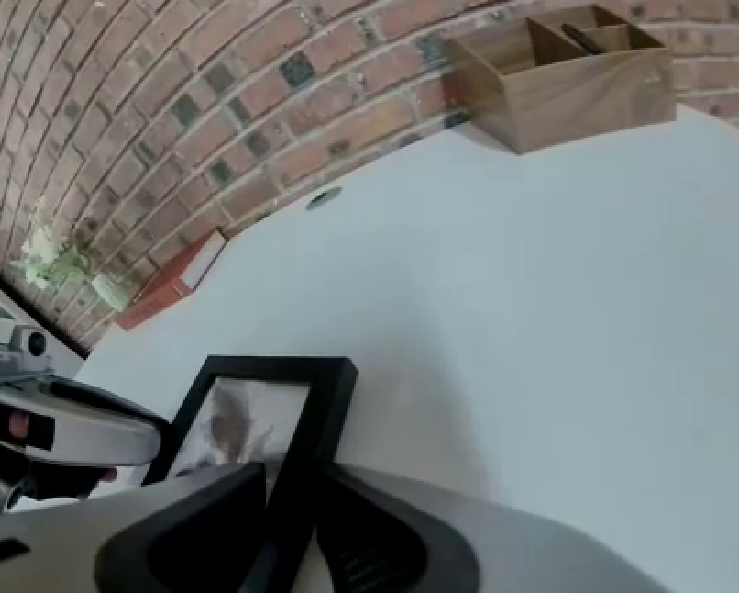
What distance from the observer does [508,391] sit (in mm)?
112

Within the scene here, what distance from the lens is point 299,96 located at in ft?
1.177

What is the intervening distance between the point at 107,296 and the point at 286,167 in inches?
20.63

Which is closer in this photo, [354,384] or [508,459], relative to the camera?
[508,459]

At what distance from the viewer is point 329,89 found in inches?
14.04

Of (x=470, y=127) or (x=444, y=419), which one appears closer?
(x=444, y=419)

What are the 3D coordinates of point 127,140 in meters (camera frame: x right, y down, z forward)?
(-0.407, -0.301, 0.351)

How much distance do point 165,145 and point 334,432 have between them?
0.525m

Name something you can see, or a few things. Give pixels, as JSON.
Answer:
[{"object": "brick wall", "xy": [259, 35]}]

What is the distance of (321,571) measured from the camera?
8.4 centimetres

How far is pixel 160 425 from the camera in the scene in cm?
13.0

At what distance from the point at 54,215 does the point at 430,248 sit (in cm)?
83.2

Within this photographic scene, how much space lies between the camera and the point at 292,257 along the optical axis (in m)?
0.295

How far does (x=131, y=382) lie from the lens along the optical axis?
26.4cm

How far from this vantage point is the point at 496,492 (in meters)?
0.085

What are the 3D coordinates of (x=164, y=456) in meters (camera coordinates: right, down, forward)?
(-0.128, 0.102, 0.128)

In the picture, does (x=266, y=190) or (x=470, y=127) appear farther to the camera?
(x=266, y=190)

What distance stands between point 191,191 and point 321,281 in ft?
1.275
